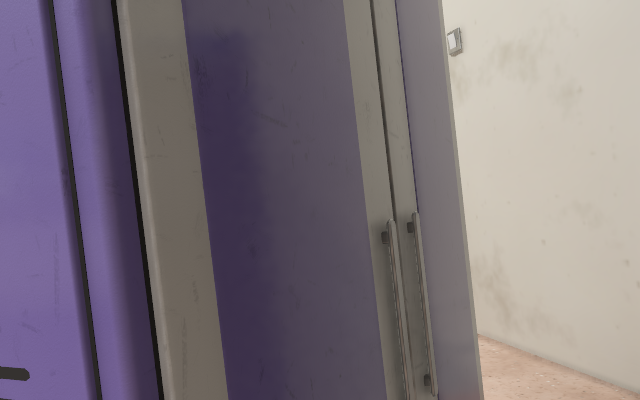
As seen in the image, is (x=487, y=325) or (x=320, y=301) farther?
(x=487, y=325)

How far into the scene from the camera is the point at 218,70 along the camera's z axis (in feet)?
0.67

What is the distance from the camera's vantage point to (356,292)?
30.2 cm

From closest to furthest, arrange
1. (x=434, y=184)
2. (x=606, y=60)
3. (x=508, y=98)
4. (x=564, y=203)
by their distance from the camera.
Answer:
(x=434, y=184) < (x=606, y=60) < (x=564, y=203) < (x=508, y=98)

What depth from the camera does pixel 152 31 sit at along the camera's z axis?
0.577 ft

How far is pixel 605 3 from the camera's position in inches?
57.69

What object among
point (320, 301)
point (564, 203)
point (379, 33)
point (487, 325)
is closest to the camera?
point (320, 301)

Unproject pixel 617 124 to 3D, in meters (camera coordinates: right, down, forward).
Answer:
(0.816, -0.207, 1.474)

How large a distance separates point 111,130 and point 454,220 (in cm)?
42.2

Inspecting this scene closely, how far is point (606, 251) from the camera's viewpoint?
1559mm

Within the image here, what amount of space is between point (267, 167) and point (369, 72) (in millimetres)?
155

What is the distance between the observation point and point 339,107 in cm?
30.4

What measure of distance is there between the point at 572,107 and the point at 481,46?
1.642ft

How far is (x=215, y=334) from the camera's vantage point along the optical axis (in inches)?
7.50

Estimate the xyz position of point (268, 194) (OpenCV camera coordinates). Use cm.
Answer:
(-2.2, -0.2, 22.8)

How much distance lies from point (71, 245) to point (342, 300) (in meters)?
0.15

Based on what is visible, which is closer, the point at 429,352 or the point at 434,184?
the point at 429,352

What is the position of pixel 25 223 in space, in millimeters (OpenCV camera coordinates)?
(-93, 7, 170)

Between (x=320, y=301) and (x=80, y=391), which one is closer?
(x=80, y=391)

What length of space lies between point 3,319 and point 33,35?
0.305 ft

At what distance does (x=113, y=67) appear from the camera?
16.5cm

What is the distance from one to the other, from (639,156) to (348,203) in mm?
1397

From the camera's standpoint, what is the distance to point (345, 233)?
29.6 cm
